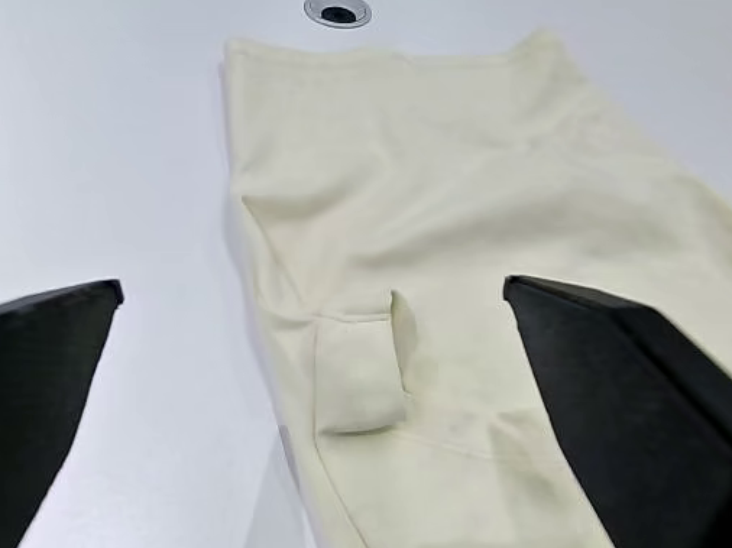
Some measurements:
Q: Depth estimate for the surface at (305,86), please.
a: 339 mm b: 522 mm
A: a
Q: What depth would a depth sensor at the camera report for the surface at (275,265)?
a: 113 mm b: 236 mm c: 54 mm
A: b
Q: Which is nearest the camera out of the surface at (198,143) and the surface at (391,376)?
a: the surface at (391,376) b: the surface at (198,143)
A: a
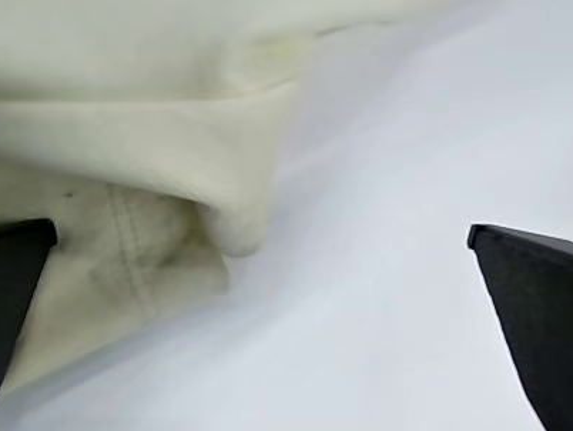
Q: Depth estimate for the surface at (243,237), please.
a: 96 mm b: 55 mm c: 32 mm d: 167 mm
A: a
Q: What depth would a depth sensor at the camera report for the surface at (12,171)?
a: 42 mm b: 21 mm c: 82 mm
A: c
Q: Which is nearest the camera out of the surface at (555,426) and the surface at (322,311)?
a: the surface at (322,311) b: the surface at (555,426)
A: b
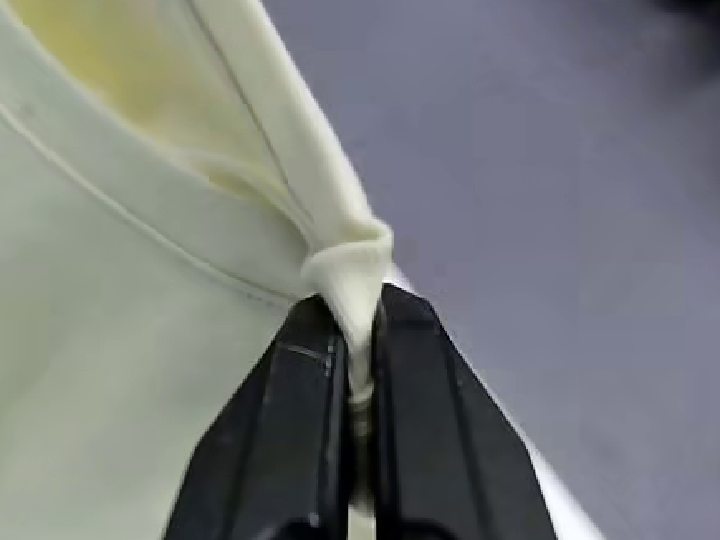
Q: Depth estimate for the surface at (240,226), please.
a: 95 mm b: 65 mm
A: a
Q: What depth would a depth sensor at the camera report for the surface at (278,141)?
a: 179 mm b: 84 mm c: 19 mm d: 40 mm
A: b
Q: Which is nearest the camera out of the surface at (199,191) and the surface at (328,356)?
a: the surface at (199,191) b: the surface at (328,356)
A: b
